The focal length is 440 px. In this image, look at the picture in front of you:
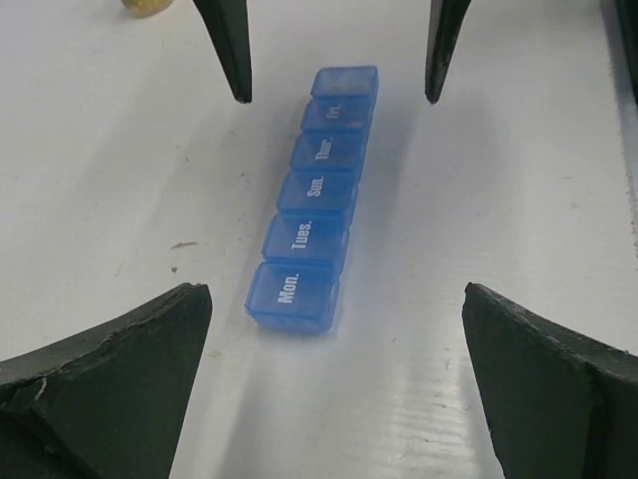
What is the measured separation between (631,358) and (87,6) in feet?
1.853

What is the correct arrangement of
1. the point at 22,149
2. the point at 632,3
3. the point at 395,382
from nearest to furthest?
the point at 395,382, the point at 632,3, the point at 22,149

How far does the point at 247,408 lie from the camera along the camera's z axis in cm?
19.6

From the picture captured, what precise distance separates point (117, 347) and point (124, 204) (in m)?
0.219

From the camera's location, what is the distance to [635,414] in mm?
62

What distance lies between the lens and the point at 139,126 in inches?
13.02

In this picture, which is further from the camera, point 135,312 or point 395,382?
point 395,382

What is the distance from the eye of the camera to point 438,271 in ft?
0.689

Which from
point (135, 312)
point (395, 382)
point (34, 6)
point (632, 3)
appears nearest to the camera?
point (135, 312)

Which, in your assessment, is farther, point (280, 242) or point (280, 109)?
point (280, 109)

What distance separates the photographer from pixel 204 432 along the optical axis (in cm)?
19.5

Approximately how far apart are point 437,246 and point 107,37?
15.13 inches

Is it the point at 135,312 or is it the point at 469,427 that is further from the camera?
the point at 469,427

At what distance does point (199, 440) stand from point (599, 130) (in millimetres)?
257

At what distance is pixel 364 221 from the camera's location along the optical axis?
23.6 cm

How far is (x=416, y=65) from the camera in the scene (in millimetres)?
296

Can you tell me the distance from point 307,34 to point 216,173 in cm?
14.7

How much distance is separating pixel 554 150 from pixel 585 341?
17.2 cm

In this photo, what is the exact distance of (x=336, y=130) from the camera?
24.6 centimetres

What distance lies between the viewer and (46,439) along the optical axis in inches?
2.74

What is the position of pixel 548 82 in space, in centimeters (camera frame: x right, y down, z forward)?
(14.0, -9.6, 26.0)

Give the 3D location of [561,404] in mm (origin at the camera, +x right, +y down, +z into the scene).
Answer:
(47, 32, 82)

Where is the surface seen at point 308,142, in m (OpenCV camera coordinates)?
(-0.006, -0.055, 0.247)
